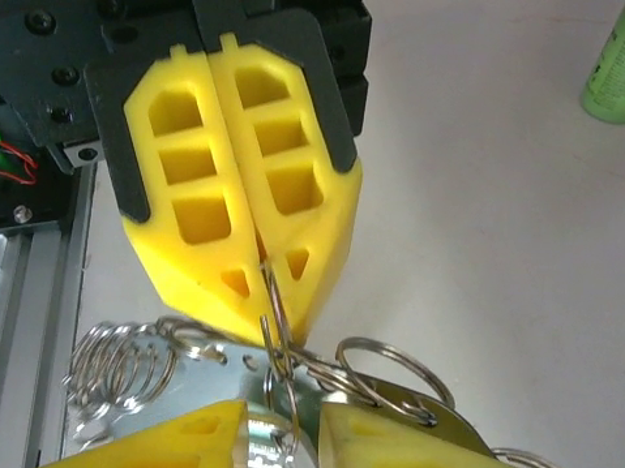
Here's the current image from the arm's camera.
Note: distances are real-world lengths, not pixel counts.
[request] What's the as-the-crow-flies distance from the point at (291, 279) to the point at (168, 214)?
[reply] 27 millimetres
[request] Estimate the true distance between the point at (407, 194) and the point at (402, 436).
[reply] 317 millimetres
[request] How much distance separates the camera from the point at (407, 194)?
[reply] 384 millimetres
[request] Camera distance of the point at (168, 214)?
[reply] 98 millimetres
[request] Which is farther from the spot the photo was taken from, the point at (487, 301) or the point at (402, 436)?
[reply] The point at (487, 301)
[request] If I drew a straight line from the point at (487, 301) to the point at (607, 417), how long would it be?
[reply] 88 millimetres
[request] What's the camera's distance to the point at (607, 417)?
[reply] 285 millimetres
